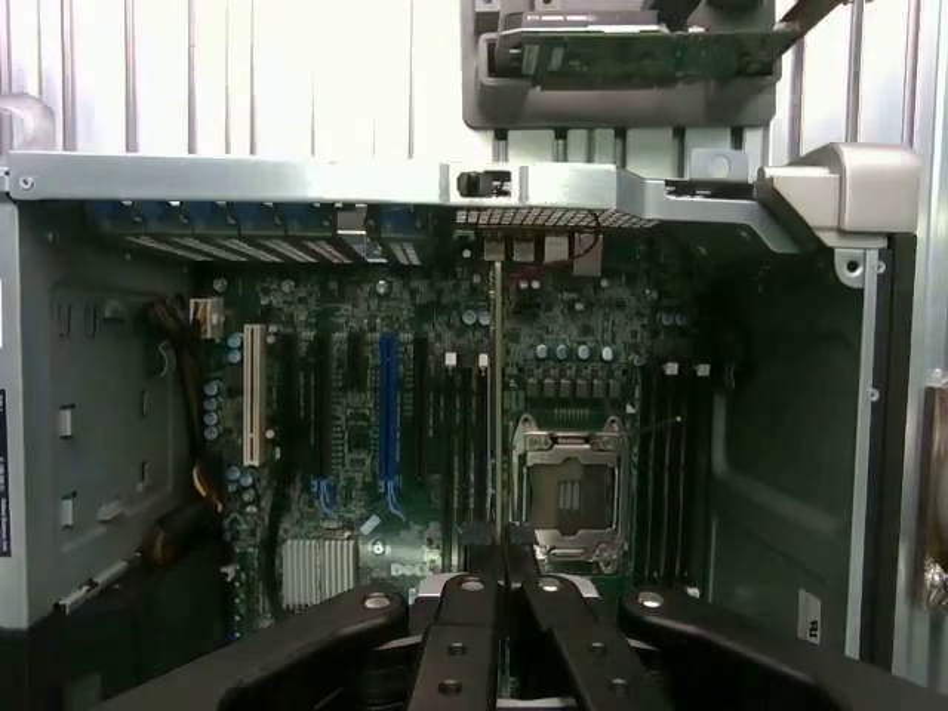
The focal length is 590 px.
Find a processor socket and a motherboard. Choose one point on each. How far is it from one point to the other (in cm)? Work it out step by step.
Processor socket: at (571, 473), depth ≈ 37.3 cm
Motherboard: at (393, 406), depth ≈ 36.8 cm
Offset across the image ≈ 12.1 cm
Depth offset = 37.3 − 36.8 = 0.5 cm
Distance = √(offset across the image² + depth offset²) = √(12.1² + 0.5²) = 12.1 cm
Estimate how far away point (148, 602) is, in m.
0.272
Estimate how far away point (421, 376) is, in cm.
36.9
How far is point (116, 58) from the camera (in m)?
0.369
